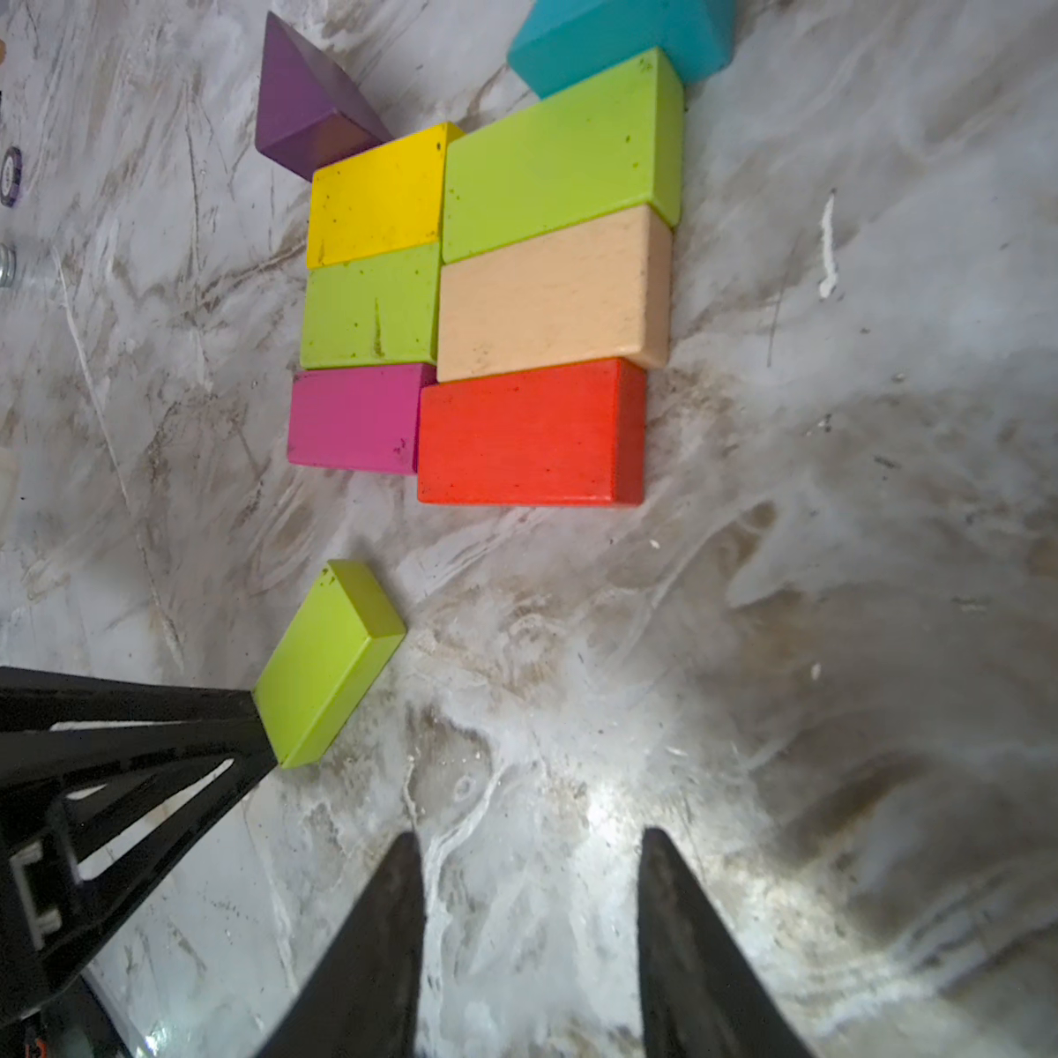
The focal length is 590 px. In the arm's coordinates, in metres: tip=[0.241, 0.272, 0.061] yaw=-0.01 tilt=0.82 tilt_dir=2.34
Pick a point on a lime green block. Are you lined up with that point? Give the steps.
Lime green block: at (346, 629)
Where the gripper would land if lowered vertically: (658, 786)
Error right in the picture ≈ -0.091 m
Error up in the picture ≈ 0.028 m
Picture right, in the arm's axes = (cos(yaw), sin(yaw)) = (cos(-0.01), sin(-0.01)) = (1.000, -0.010)
Picture up, in the arm's axes = (-sin(yaw), cos(yaw)) = (0.010, 1.000)
Move = error right · picture right + error up · picture up = -0.091 · (1.000, -0.010) + 0.028 · (0.010, 1.000) = (-0.091, 0.029) m
New position = tip + move = (0.241, 0.272) + (-0.091, 0.029) = (0.150, 0.301) m
Length of the move = √((-0.091)² + 0.029²) = 0.096 m
Lined up (within 0.02 m)? 0.096 ≥ 0.02, so no
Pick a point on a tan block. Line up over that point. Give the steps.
Tan block: at (557, 299)
Where the gripper would land if lowered vertically: (658, 786)
Error right in the picture ≈ -0.015 m
Error up in the picture ≈ 0.102 m
Picture right, in the arm's axes = (cos(yaw), sin(yaw)) = (cos(-0.01), sin(-0.01)) = (1.000, -0.010)
Picture up, in the arm's axes = (-sin(yaw), cos(yaw)) = (0.010, 1.000)
Move = error right · picture right + error up · picture up = -0.015 · (1.000, -0.010) + 0.102 · (0.010, 1.000) = (-0.014, 0.102) m
New position = tip + move = (0.241, 0.272) + (-0.014, 0.102) = (0.227, 0.374) m
Length of the move = √((-0.014)² + 0.102²) = 0.103 m
Lined up to begin with (within 0.02 m)? 0.103 ≥ 0.02, so no
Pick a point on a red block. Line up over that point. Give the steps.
Red block: at (534, 438)
Where the gripper would land if lowered vertically: (658, 786)
Error right in the picture ≈ -0.022 m
Error up in the picture ≈ 0.073 m
Picture right, in the arm's axes = (cos(yaw), sin(yaw)) = (cos(-0.01), sin(-0.01)) = (1.000, -0.010)
Picture up, in the arm's axes = (-sin(yaw), cos(yaw)) = (0.010, 1.000)
Move = error right · picture right + error up · picture up = -0.022 · (1.000, -0.010) + 0.073 · (0.010, 1.000) = (-0.021, 0.073) m
New position = tip + move = (0.241, 0.272) + (-0.021, 0.073) = (0.220, 0.345) m
Length of the move = √((-0.021)² + 0.073²) = 0.076 m
Lined up to begin with (within 0.02 m)? 0.076 ≥ 0.02, so no
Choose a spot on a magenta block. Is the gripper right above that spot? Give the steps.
Magenta block: at (352, 406)
Where the gripper would land if lowered vertically: (658, 786)
Error right in the picture ≈ -0.087 m
Error up in the picture ≈ 0.089 m
Picture right, in the arm's axes = (cos(yaw), sin(yaw)) = (cos(-0.01), sin(-0.01)) = (1.000, -0.010)
Picture up, in the arm's axes = (-sin(yaw), cos(yaw)) = (0.010, 1.000)
Move = error right · picture right + error up · picture up = -0.087 · (1.000, -0.010) + 0.089 · (0.010, 1.000) = (-0.086, 0.090) m
New position = tip + move = (0.241, 0.272) + (-0.086, 0.090) = (0.155, 0.362) m
Length of the move = √((-0.086)² + 0.090²) = 0.124 m
Lined up (within 0.02 m)? 0.124 ≥ 0.02, so no
